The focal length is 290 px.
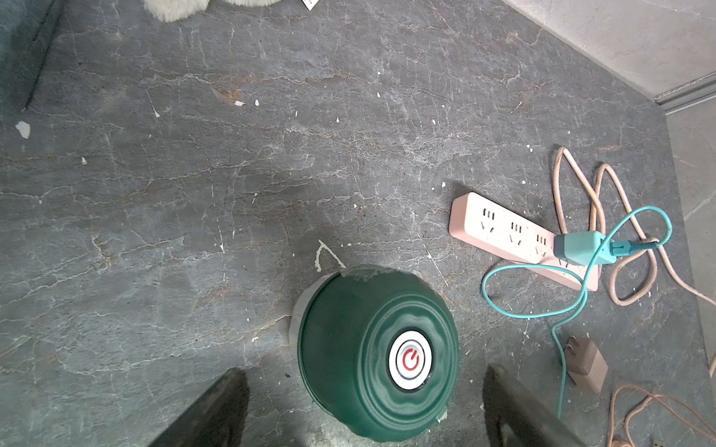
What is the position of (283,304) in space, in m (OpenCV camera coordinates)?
(-0.058, 0.060, 0.232)

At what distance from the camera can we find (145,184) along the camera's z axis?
0.679 ft

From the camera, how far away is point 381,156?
11.49 inches

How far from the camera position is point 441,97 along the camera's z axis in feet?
1.12

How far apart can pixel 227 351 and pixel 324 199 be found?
133 millimetres

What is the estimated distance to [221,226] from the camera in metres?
0.22

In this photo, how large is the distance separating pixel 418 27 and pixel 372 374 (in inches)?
14.03

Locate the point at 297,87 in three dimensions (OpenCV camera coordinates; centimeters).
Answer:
(-5.5, -11.6, 26.6)

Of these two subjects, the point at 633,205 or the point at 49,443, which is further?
the point at 633,205

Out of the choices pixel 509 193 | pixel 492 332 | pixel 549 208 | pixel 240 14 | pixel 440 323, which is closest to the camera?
pixel 440 323

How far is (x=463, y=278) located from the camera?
0.31m

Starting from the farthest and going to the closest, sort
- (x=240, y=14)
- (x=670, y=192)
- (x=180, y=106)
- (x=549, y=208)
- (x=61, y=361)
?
(x=670, y=192), (x=549, y=208), (x=240, y=14), (x=180, y=106), (x=61, y=361)

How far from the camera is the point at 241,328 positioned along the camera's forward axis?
218 millimetres

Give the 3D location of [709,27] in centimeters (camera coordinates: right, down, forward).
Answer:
(60.4, -31.6, 48.1)

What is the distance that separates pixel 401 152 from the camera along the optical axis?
30.3cm

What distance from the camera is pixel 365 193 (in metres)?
0.28

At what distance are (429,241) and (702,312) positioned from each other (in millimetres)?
640

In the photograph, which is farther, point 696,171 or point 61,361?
point 696,171

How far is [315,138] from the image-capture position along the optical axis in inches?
10.46

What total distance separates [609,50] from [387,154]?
56.2 centimetres

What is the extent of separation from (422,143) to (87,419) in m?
0.33

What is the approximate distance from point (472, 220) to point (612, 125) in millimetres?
434

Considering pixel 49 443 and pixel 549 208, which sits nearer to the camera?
pixel 49 443
